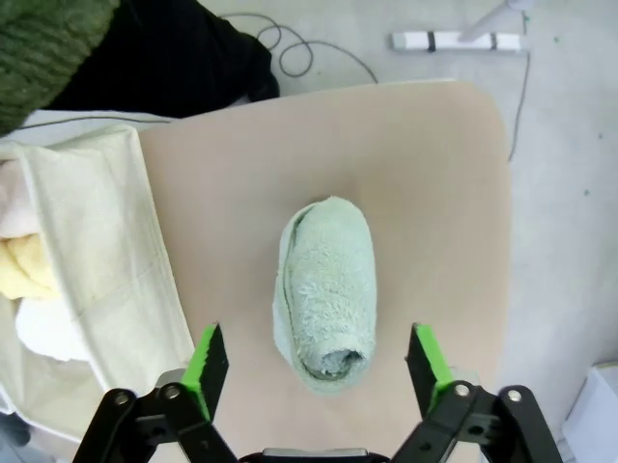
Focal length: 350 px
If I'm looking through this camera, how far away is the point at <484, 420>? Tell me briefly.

The depth at the point at <484, 420> is 8.8 centimetres.

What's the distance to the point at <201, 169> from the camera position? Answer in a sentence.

From the lens, the point at <201, 169> is about 30.1 centimetres away.

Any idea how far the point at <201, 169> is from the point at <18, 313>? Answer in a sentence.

The distance from the point at <201, 169> to the point at <18, 313> is 30.1 centimetres.

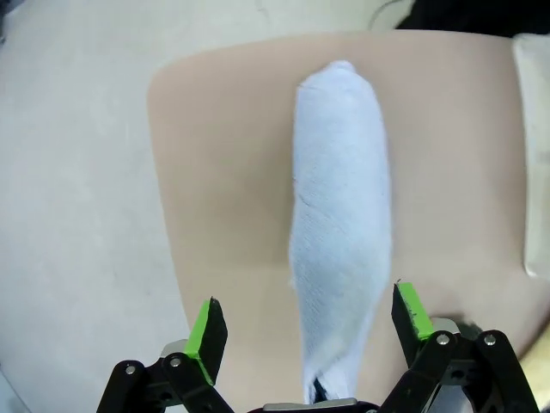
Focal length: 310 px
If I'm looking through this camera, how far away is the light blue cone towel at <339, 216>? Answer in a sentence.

The depth at the light blue cone towel at <339, 216> is 23.1 centimetres.

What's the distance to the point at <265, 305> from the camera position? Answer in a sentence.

From the lens, the point at <265, 305> is about 33.7 centimetres away.

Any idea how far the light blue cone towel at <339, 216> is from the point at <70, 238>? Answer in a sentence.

The distance from the light blue cone towel at <339, 216> to the point at <70, 238> is 161.0 centimetres.

